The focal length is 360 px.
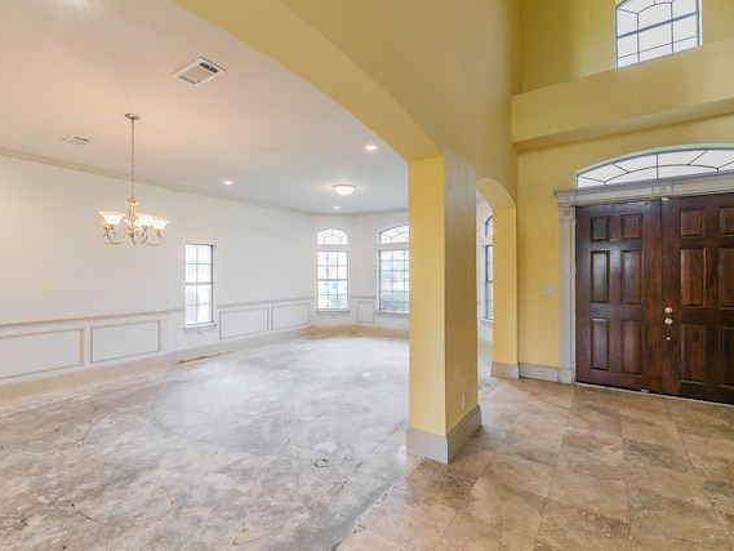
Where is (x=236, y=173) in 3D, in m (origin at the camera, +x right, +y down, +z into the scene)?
(-1.92, -1.51, 5.29)

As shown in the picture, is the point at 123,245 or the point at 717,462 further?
the point at 123,245

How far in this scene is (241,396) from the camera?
432cm

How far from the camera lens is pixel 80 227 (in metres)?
4.96

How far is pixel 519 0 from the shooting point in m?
4.83

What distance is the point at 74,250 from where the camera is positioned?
4.90 meters

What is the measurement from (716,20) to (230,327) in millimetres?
8068

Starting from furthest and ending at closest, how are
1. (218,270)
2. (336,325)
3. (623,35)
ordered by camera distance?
(336,325)
(218,270)
(623,35)

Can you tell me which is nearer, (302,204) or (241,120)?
(241,120)

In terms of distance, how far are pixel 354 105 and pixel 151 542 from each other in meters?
2.72

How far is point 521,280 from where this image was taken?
476 centimetres

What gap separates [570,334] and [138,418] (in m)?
5.04

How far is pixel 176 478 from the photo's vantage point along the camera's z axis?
260 centimetres

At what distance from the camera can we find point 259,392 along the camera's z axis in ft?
14.6

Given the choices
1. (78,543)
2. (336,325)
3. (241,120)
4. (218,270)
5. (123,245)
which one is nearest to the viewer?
(78,543)

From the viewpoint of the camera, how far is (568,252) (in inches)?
174

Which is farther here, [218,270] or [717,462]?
[218,270]

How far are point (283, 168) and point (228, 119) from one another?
5.29 ft

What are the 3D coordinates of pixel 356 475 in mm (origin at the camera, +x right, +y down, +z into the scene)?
(-71, 1443, 2566)

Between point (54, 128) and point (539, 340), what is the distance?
6014 mm

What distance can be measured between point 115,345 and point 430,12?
5.73 metres

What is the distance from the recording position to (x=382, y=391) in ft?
14.5

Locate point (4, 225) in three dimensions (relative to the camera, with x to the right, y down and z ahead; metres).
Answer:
(-4.36, -0.61, 4.36)
